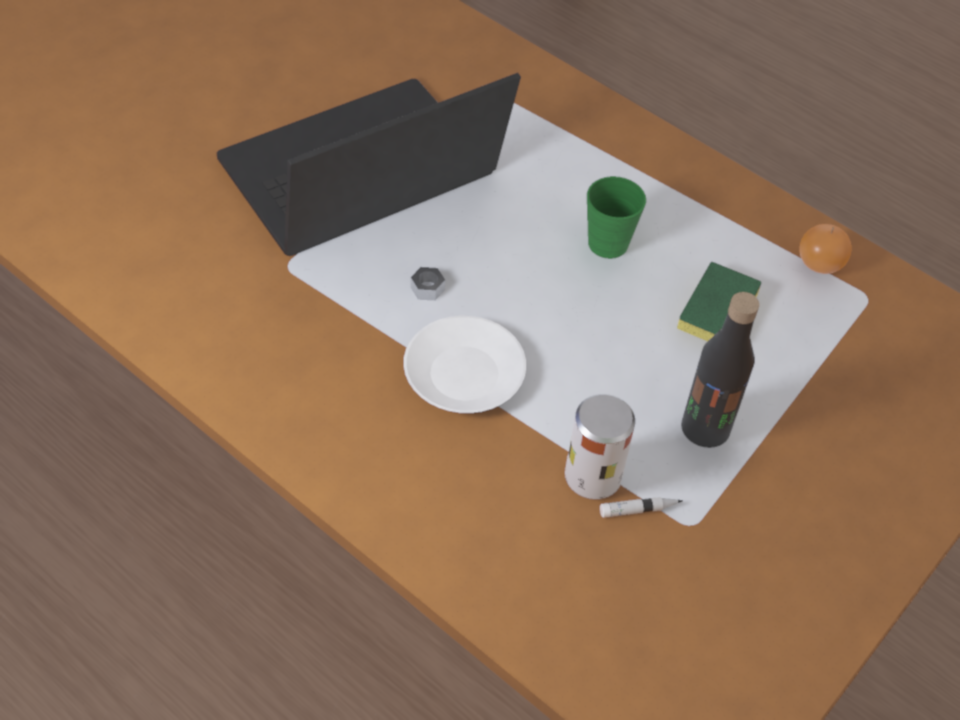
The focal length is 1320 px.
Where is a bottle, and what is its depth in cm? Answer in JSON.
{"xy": [722, 376], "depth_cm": 145.5}
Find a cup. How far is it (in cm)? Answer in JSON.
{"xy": [616, 204], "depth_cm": 174.0}
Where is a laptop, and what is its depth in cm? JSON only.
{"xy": [368, 159], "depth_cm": 161.8}
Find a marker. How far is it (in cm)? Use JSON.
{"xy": [636, 506], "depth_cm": 149.2}
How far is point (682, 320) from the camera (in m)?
1.654
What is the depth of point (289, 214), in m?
1.626
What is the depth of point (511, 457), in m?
1.542
